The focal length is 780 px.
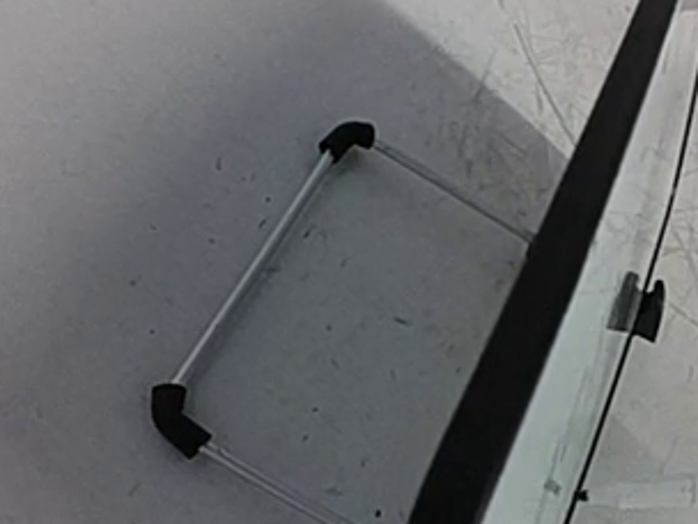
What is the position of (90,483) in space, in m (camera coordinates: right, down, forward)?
(-0.083, 0.069, 0.232)

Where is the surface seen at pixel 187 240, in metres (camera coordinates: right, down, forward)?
(-0.060, -0.008, 0.285)

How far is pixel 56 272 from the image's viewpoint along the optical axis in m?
0.26

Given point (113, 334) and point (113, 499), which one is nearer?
point (113, 499)

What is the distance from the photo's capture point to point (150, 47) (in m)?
0.32

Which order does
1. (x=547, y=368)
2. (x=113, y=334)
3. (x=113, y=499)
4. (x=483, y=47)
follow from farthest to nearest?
1. (x=483, y=47)
2. (x=113, y=334)
3. (x=113, y=499)
4. (x=547, y=368)

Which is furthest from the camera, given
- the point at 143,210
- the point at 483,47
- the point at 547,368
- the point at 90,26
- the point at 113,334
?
the point at 483,47

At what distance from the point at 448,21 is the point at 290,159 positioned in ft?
0.47

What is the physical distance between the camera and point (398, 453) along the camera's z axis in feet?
0.92

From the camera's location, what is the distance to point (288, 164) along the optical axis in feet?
1.04

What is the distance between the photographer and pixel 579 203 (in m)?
0.08

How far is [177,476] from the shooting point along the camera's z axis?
24.5 cm

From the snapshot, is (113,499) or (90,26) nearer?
(113,499)

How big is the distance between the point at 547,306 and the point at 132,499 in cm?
19.6

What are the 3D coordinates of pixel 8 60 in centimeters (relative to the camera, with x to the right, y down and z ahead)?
(-13.7, -8.0, 28.6)

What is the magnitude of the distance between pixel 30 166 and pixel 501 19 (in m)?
0.28

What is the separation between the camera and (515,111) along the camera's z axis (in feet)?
1.29

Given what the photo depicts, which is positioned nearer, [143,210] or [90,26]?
[143,210]

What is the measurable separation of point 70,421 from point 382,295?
0.13 m

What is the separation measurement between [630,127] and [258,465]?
19.7 cm

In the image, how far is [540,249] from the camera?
0.263 ft

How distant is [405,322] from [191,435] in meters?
0.10

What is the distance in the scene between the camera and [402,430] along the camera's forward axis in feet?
0.94
